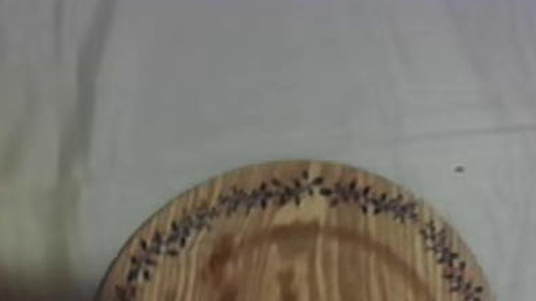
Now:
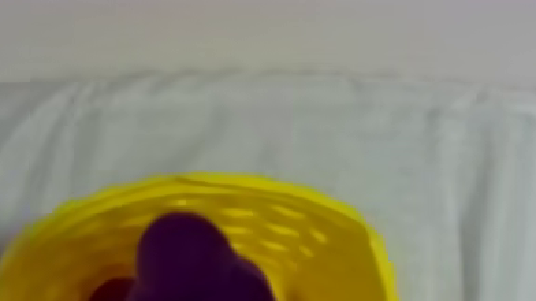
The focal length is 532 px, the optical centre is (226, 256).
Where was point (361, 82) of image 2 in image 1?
out of view
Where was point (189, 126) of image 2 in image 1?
out of view
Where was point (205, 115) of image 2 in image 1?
out of view
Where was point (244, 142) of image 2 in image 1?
out of view
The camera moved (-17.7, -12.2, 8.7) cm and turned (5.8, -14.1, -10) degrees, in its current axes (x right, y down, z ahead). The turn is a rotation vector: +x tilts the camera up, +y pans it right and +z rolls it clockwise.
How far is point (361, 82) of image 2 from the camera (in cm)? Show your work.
In image 1: out of view, so can't triangulate
Estimated depth ≈ 39.7 cm
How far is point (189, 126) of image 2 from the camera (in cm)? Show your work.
In image 1: out of view, so can't triangulate
Estimated depth ≈ 39.1 cm
